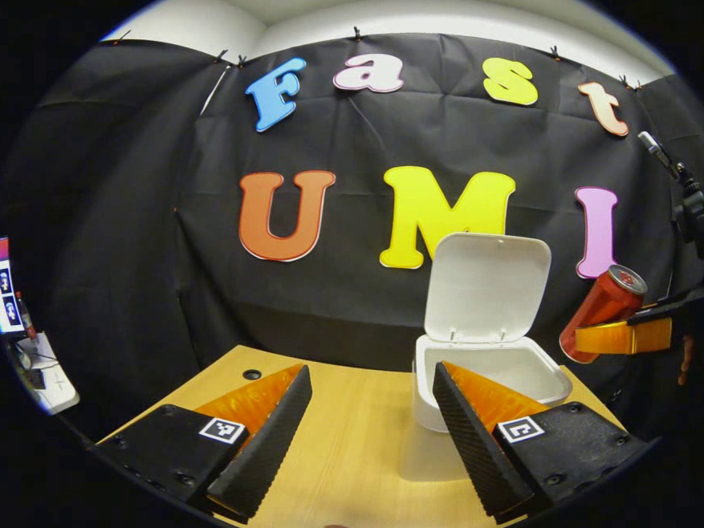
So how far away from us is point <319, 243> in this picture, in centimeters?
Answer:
about 77.7 cm
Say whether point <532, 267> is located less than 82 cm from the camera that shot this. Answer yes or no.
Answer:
yes
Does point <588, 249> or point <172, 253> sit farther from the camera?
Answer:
point <172, 253>
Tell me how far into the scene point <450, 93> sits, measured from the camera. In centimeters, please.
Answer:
about 64.2 cm
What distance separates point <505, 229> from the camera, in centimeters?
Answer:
about 66.7 cm
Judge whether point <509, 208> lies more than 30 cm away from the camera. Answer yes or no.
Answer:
yes
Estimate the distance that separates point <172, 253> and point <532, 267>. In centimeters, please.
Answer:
about 103.8 cm
